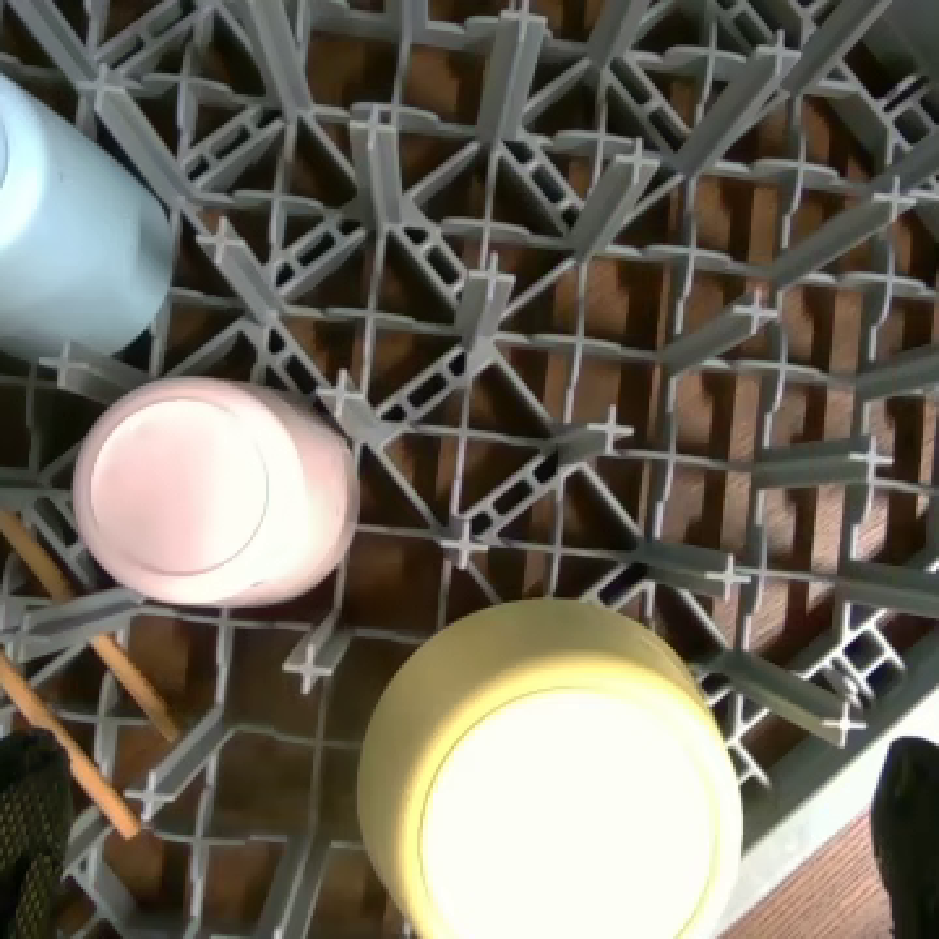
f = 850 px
> I need to line up with the pink cup. How far sideways in millimeters? No need to be exact. Use signs: + is right.
-63
> How far past the fingertips, in the pointing direction, is the pink cup in millimeters? No need to be exact.
117
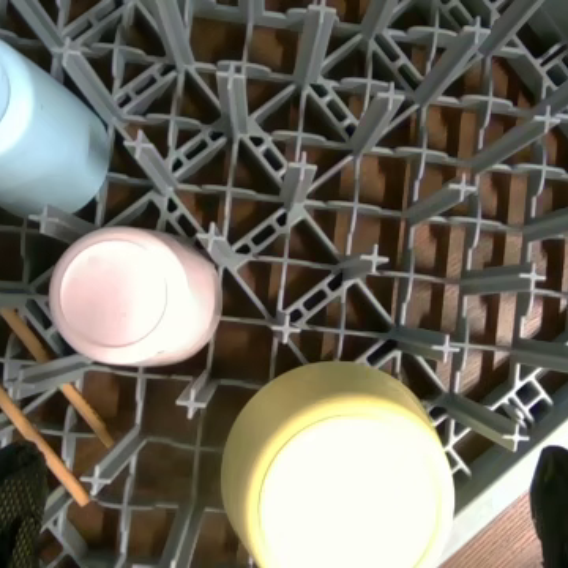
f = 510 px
> I need to line up with the pink cup. How far sideways in millimeters? No need to be exact. Count right as positive.
-63
> How far past the fingertips, in the pointing direction, is the pink cup in millimeters? No need to be exact.
117
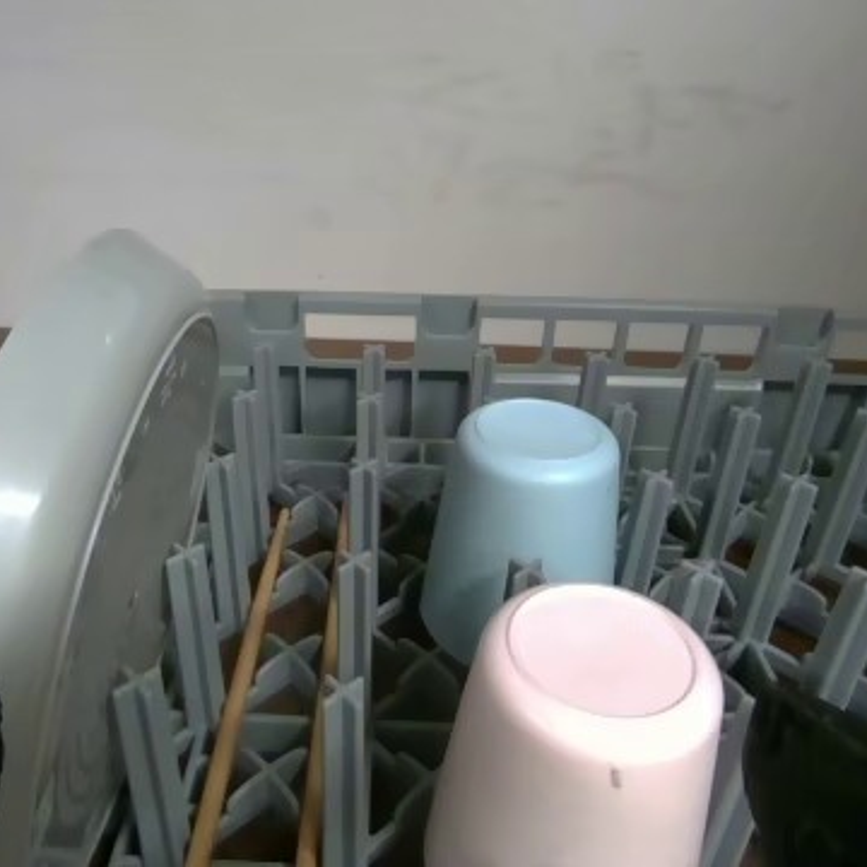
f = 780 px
> I need to line up with the cup at (533, 473). How far sideways in millimeters? No need to be exact. Positive means right.
53
> How far past the fingertips, in the pointing direction, is the cup at (533, 473) in millimeters? No need to be exact.
159
